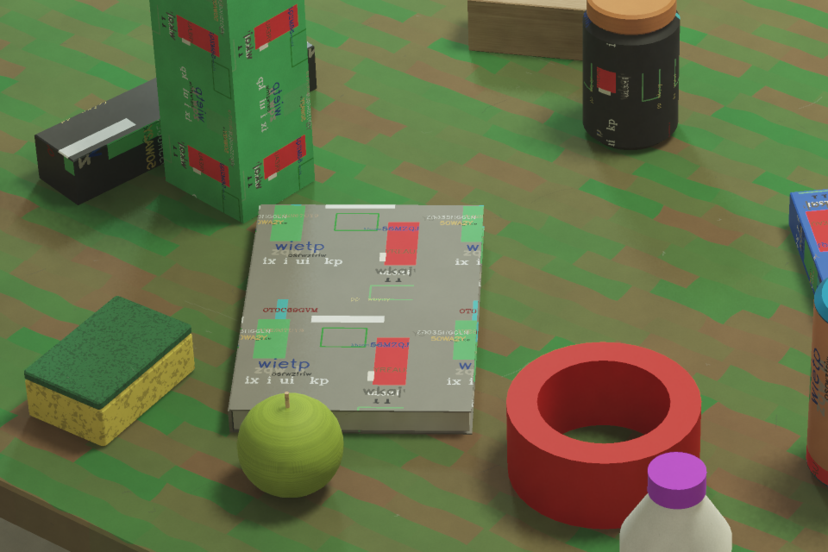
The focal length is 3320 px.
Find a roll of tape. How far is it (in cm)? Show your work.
Location: (590, 399)
Endpoints: (507, 435), (699, 435)
Apparent span = 699 - 507 = 192 px
Real span ≈ 10.9 cm
Depth = focal length · real span / apparent span = 3320 · 10.9 / 192 = 188.5 cm
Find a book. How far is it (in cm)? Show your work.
Location: (364, 315)
Endpoints: (242, 318), (478, 320)
Apparent span = √((478 - 242)² + (320 - 318)²) = 236 px
Real span ≈ 14.3 cm
Depth = focal length · real span / apparent span = 3320 · 14.3 / 236 = 201.2 cm
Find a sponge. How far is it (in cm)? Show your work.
Location: (109, 370)
Endpoints: (48, 422), (171, 317)
Apparent span = √((171 - 48)² + (422 - 317)²) = 162 px
Real span ≈ 9.8 cm
Depth = focal length · real span / apparent span = 3320 · 9.8 / 162 = 200.8 cm
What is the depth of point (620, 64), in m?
2.138
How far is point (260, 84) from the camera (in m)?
2.085
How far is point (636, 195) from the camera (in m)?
2.141
